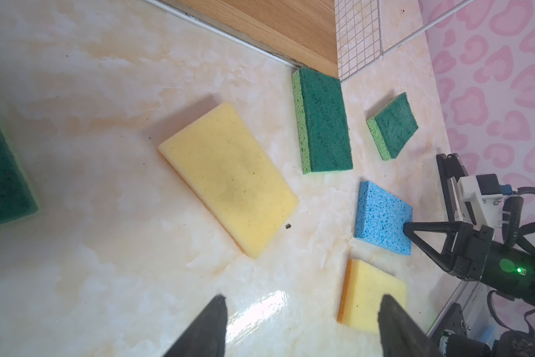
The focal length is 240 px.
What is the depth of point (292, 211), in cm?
23.5
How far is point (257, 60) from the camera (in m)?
0.260
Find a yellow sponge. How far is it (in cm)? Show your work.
Location: (215, 153)
Edges: (191, 123), (279, 227)
Span in the image = √((279 - 191)² + (227 - 123)²) = 136 px
Physical span ≈ 11.3 cm
Distance from the camera = focal length × physical span / span in the image = 240 × 11.3 / 136 = 19.9 cm
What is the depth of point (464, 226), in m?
0.326
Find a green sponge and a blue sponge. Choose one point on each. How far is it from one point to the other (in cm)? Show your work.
Green sponge: at (318, 95), depth ≈ 28.3 cm
Blue sponge: at (384, 213), depth ≈ 34.3 cm
Difference in the image plane ≈ 17.3 cm
Depth difference = 34.3 - 28.3 = 6.0 cm
Distance = √(difference in the image plane² + depth difference²) = √(17.3² + 6.0²) = 18.3 cm
